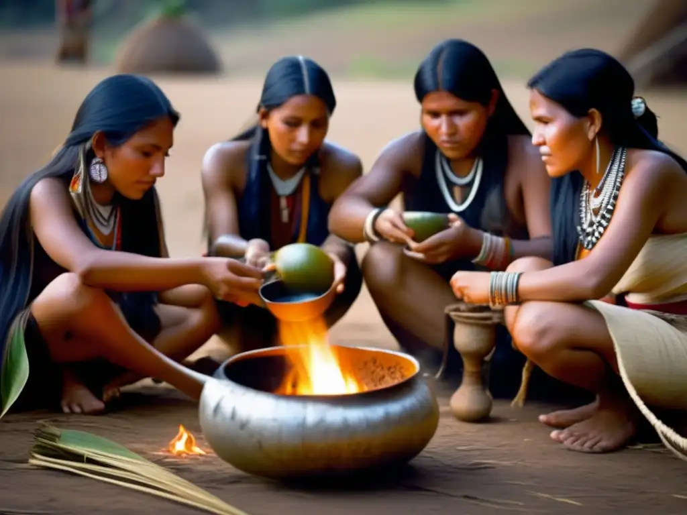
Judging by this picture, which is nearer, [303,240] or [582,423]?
[582,423]

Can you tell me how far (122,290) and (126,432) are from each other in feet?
1.57

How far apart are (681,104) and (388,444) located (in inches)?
409

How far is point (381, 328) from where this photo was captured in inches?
197

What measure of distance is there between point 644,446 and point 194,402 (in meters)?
1.61

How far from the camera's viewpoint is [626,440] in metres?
3.22

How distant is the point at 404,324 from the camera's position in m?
4.01

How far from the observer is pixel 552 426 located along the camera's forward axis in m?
3.45

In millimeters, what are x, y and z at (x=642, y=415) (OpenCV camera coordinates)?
(991, 524, 3301)

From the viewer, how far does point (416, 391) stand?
2.75 m

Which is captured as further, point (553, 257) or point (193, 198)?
point (193, 198)

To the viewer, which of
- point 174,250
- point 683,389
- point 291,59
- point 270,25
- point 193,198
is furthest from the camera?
point 270,25

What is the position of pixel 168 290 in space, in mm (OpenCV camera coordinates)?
(-691, 131, 3938)

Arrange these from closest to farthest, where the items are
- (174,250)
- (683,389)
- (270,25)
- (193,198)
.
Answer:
(683,389)
(174,250)
(193,198)
(270,25)

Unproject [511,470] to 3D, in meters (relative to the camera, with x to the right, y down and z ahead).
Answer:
(0.50, 0.64, 2.98)

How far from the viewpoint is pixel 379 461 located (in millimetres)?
2670

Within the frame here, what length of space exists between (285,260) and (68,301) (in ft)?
2.43

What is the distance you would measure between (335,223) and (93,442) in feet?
4.54

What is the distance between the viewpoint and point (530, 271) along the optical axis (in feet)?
10.9

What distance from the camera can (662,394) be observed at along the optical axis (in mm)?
3076

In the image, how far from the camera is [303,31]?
21266 mm

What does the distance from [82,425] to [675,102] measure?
1039cm

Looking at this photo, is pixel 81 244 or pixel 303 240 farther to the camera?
pixel 303 240
